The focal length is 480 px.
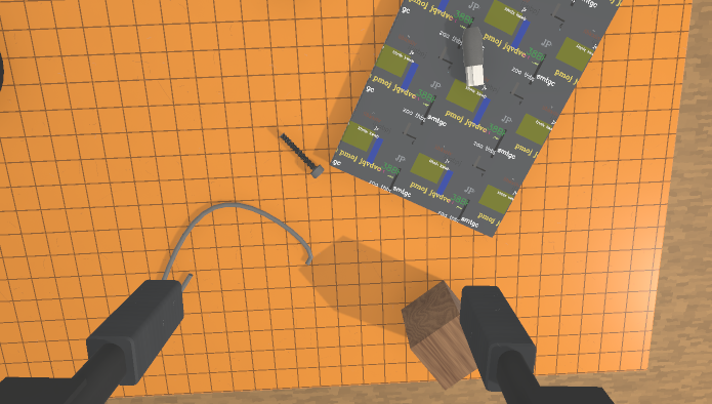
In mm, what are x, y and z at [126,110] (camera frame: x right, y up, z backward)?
(-185, 74, -388)

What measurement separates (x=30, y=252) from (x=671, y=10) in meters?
0.568

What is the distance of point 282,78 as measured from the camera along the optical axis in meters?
0.384

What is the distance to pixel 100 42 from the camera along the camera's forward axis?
37.5 centimetres

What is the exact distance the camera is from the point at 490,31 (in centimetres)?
36.8

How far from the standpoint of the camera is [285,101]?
38.9cm

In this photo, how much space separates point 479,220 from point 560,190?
0.077 m

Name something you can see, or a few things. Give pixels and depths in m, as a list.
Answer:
- bolt (315,169): 0.394 m
- block (438,335): 0.371 m
- plug (472,55): 0.360 m
- book (493,122): 0.385 m

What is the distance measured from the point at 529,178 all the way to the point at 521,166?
0.020 m

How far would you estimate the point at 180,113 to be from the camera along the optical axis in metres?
0.390

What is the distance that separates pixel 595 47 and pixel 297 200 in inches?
10.55

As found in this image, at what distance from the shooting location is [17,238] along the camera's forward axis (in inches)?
16.27

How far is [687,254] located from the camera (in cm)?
114.9

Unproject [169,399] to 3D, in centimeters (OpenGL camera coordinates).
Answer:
(-47.2, -50.0, -122.0)

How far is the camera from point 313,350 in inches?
17.53
